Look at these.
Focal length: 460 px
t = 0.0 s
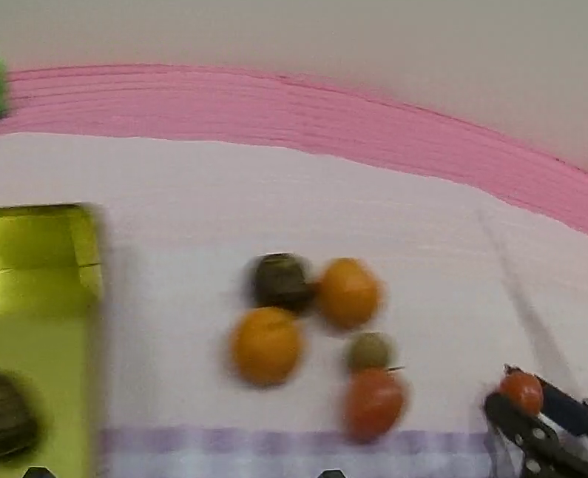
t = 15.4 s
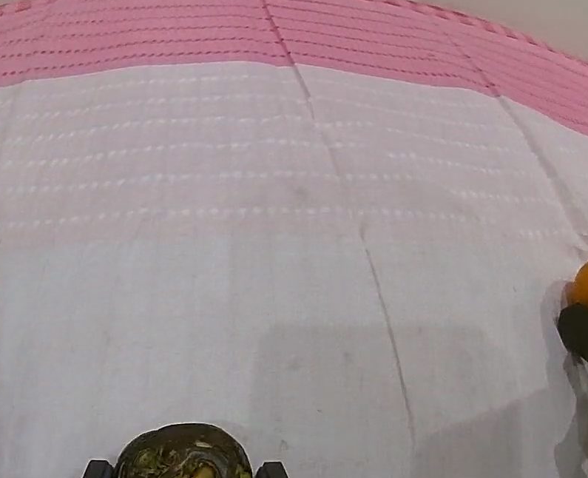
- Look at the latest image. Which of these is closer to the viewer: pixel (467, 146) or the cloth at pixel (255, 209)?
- the cloth at pixel (255, 209)
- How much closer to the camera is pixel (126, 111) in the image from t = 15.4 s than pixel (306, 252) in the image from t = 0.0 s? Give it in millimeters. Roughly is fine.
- 86 mm
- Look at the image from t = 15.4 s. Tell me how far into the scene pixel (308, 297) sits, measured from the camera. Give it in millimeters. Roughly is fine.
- around 157 mm
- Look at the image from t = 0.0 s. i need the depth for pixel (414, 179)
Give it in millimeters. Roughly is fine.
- around 404 mm
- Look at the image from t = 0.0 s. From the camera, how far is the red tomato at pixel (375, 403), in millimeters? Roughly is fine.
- around 199 mm
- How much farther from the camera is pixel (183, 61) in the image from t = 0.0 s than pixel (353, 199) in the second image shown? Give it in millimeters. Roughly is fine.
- 274 mm
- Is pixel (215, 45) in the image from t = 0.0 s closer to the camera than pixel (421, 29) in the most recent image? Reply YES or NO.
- NO
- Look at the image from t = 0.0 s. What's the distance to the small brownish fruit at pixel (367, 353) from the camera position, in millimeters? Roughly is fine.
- around 225 mm
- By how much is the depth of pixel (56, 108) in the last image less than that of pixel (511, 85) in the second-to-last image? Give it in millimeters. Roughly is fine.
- 315 mm
